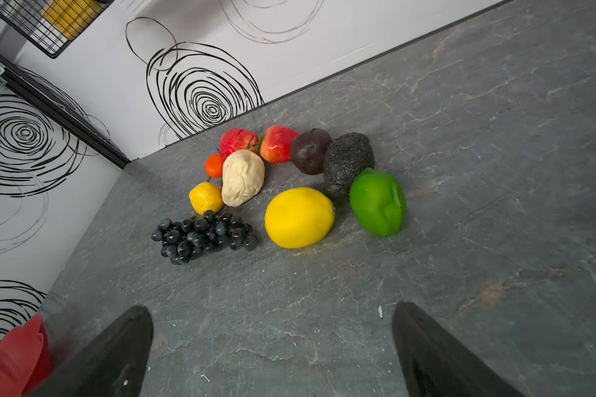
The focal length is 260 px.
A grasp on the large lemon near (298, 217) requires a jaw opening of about 80 millimeters.
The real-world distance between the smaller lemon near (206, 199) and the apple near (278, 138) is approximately 148 millimeters.
